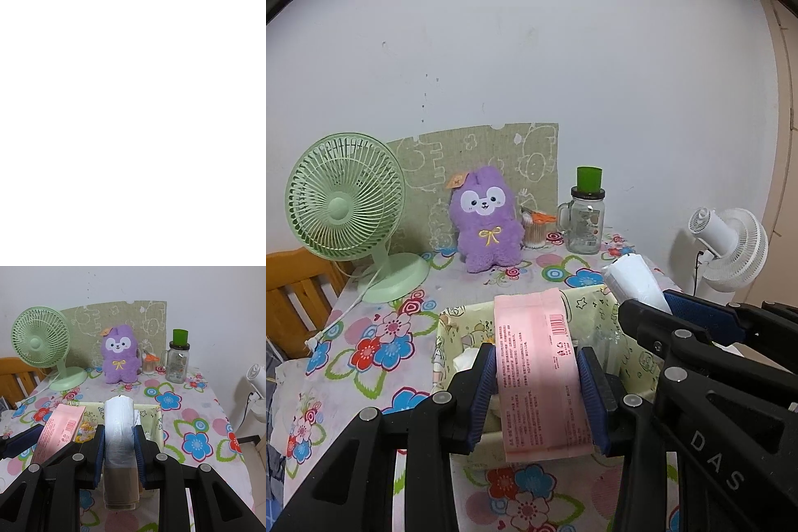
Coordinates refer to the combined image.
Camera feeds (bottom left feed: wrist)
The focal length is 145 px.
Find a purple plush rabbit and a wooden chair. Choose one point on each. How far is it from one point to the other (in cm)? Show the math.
Purple plush rabbit: pixel (120, 354), depth ≈ 48.7 cm
Wooden chair: pixel (0, 378), depth ≈ 72.7 cm
Gap in the image plane ≈ 79.9 cm
Depth gap = 72.7 - 48.7 = 24.0 cm
Straight-line distance = √(gap in the image plane² + depth gap²) = √(79.9² + 24.0²) = 83.4 cm
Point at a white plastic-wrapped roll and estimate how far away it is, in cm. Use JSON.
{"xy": [119, 420], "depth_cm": 11.7}
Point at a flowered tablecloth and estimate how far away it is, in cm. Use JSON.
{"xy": [191, 420], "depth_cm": 35.0}
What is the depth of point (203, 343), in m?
0.519
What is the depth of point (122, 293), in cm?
45.4
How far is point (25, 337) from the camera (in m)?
0.358
